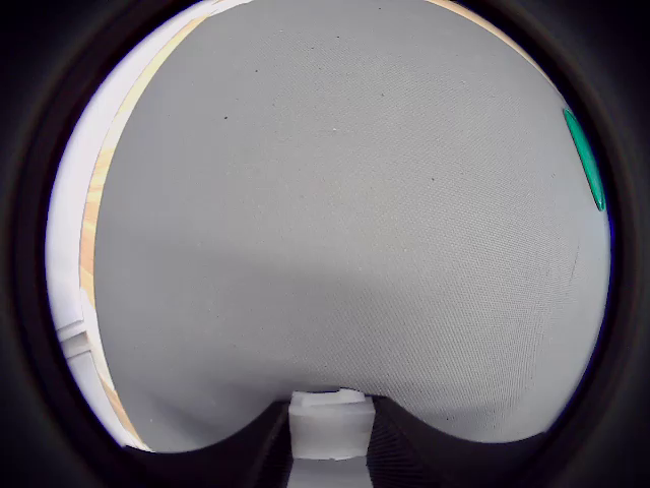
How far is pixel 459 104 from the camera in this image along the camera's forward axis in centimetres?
7.3

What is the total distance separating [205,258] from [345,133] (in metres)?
0.055

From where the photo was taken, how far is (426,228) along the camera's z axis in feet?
0.245

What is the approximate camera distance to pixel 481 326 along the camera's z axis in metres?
0.074

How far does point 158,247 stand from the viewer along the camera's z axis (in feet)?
0.262

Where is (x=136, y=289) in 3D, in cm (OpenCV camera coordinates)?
(-7.2, 1.4, 8.1)

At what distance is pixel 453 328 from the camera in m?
0.074

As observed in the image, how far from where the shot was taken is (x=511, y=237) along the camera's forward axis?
7.3 centimetres

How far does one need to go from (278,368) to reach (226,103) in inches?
3.45

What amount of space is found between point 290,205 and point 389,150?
3.2 cm

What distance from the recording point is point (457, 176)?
0.243ft

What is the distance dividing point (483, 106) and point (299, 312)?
0.096m

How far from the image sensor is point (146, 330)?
0.266 feet

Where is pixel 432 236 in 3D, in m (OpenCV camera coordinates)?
(0.028, -0.004, 0.075)

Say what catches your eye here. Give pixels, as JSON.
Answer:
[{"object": "white terminal", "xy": [327, 419]}]
